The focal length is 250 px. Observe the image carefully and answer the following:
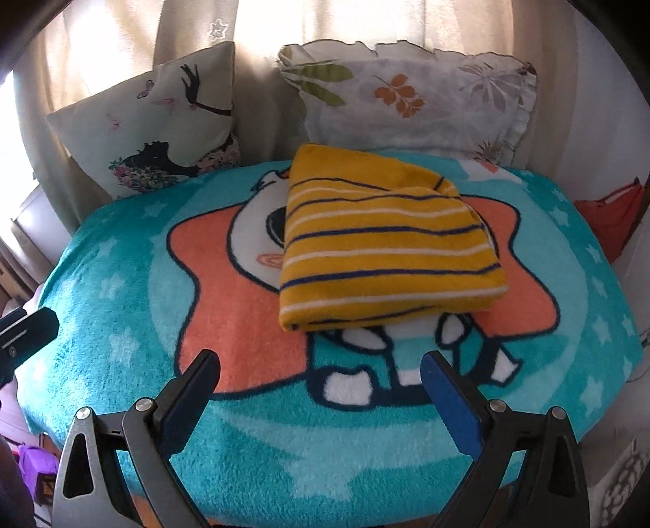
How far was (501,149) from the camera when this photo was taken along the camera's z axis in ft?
1.234

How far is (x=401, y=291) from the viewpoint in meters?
0.181

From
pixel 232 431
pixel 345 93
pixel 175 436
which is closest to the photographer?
pixel 175 436

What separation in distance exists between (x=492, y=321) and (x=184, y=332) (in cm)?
31.4

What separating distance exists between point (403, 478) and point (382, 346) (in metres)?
0.116

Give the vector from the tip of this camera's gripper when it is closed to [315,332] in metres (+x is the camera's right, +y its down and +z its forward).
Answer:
(-0.007, 0.011, 0.088)

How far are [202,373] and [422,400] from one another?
16.7 centimetres

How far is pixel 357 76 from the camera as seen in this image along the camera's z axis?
277 mm

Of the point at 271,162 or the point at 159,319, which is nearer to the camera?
the point at 159,319

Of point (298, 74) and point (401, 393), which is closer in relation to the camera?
point (401, 393)

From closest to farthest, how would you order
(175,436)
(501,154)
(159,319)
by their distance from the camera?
(175,436) → (159,319) → (501,154)

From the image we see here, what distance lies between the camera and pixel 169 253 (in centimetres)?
29.1

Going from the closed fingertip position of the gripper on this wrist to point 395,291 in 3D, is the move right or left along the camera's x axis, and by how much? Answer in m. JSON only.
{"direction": "right", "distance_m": 0.055}

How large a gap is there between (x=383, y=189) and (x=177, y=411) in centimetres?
26.2

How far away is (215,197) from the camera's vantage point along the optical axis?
0.357 meters

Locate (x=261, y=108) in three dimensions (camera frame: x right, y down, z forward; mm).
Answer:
(-106, -305, 364)

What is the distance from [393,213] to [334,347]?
0.127 meters

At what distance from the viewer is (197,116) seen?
0.280 metres

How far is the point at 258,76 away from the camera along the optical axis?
1.005 feet

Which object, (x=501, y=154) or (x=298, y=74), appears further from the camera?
(x=501, y=154)

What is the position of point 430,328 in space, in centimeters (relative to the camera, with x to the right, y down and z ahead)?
(10.0, 4.6, 21.1)

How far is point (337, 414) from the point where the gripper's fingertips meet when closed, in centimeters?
8.3

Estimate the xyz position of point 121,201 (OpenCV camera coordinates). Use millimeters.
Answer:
(-437, -169, 396)

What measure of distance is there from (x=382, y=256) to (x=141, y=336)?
0.858 feet

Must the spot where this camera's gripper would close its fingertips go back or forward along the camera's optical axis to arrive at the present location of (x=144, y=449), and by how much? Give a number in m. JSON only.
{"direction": "back", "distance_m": 0.086}

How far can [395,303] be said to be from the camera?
18.5cm

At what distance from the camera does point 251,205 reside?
13.03 inches
